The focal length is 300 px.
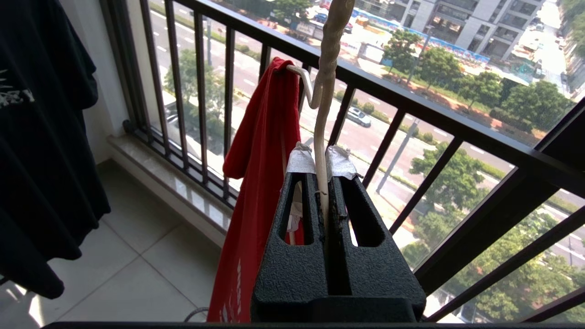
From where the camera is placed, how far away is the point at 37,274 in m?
0.65

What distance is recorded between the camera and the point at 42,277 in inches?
25.90

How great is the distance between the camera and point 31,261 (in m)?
0.63

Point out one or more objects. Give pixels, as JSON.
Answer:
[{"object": "thin off-white hanger", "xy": [320, 114]}]
